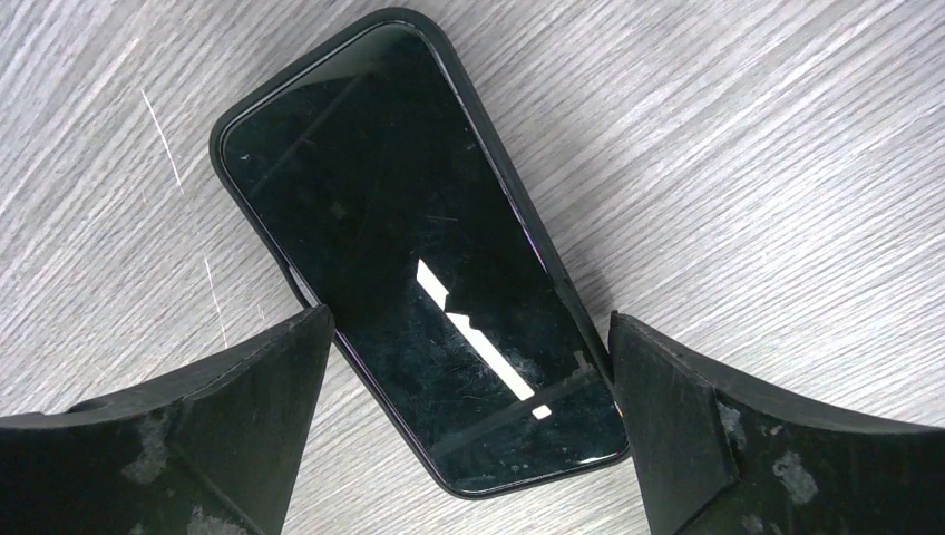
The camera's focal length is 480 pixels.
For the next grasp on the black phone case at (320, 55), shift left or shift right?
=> left
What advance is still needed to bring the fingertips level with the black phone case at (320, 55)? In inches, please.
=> 1.4
